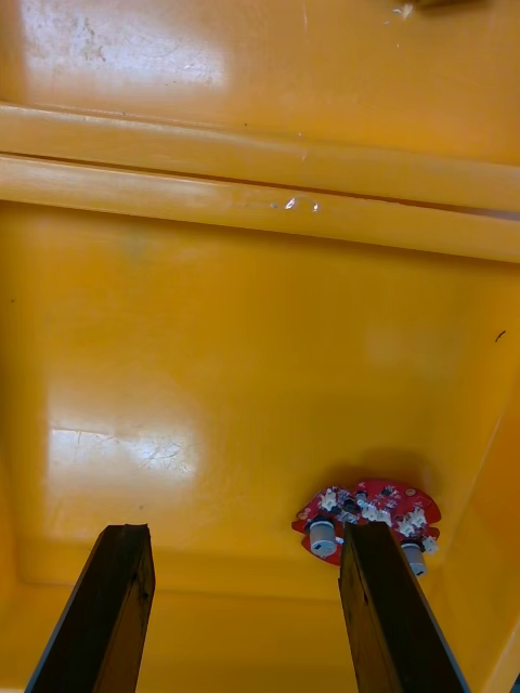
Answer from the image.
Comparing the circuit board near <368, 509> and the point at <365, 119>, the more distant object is the circuit board near <368, 509>.
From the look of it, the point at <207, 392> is 249 millimeters from the camera.
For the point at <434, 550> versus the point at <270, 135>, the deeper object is the point at <434, 550>.
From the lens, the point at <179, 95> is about 194 millimeters away.
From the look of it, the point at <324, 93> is 194 millimeters from the camera.
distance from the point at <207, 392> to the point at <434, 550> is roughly 186 millimeters
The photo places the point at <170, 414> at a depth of 254 millimeters.
